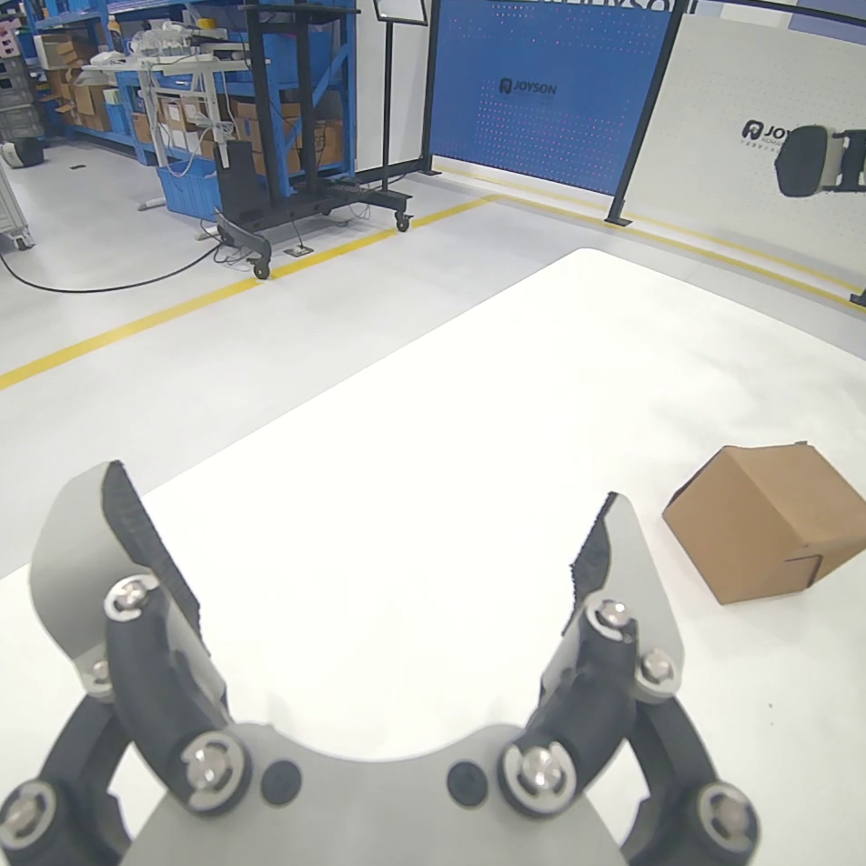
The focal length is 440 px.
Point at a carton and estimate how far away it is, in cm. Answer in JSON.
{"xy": [770, 534], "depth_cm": 26.0}
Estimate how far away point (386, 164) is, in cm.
288.6
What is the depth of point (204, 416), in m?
1.349
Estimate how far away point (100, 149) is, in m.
3.715
